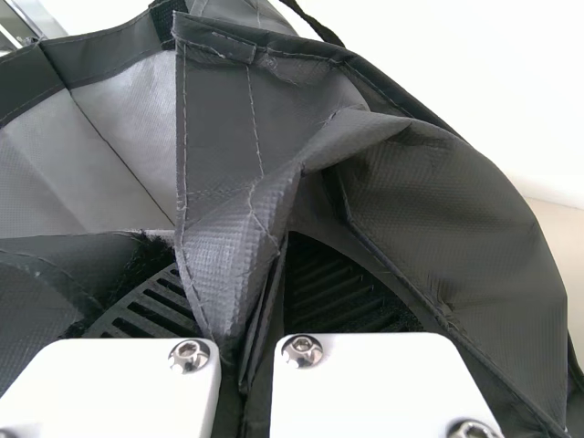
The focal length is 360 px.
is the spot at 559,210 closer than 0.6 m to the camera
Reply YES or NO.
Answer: YES
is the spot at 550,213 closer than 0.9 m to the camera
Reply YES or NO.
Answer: YES
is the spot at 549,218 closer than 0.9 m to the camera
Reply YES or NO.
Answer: YES
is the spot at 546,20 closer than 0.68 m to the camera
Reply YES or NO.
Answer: YES
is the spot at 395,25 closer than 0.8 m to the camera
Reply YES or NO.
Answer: YES
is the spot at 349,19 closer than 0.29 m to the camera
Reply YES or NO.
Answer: NO
